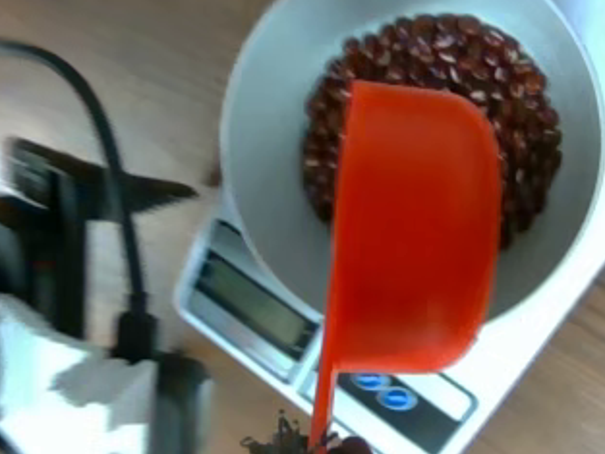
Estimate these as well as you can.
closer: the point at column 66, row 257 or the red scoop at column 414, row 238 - The red scoop at column 414, row 238.
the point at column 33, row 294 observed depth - 0.228m.
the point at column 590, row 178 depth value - 0.174m.
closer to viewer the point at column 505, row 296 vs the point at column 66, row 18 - The point at column 505, row 296.
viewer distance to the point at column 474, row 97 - 0.213m.
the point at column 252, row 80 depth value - 0.214m.
